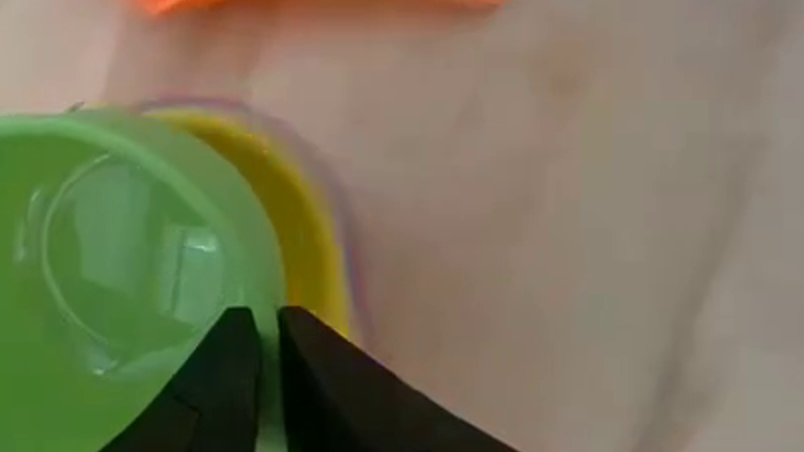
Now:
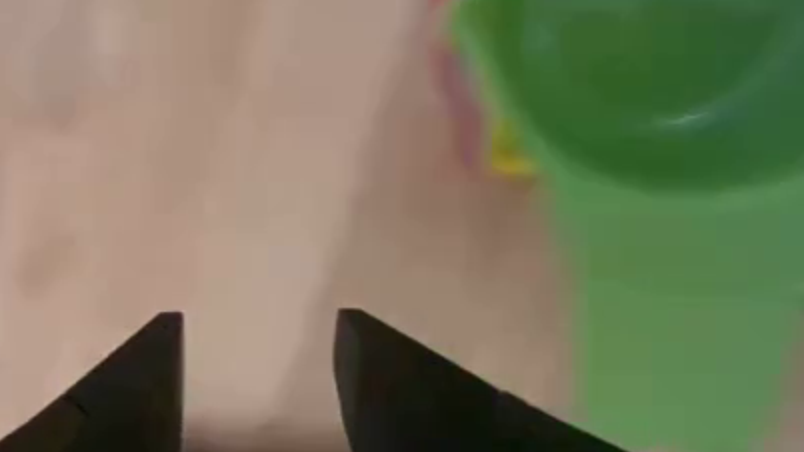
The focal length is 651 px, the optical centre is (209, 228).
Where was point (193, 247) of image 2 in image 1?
out of view
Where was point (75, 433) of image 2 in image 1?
on the gripper
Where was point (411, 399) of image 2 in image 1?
on the gripper
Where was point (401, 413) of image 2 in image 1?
on the gripper
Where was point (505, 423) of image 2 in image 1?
on the gripper
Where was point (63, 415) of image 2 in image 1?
on the gripper
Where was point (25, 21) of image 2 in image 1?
out of view
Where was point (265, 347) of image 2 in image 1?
out of view
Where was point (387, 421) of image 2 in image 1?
on the gripper
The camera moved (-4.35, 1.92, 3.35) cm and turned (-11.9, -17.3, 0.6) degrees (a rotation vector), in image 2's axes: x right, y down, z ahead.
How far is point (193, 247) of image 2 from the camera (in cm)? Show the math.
Match in image 1: out of view, so can't triangulate
Depth ≈ 23.3 cm
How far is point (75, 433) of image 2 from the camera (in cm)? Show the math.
Match in image 1: it moves with the camera, so can't triangulate
Depth ≈ 6.4 cm
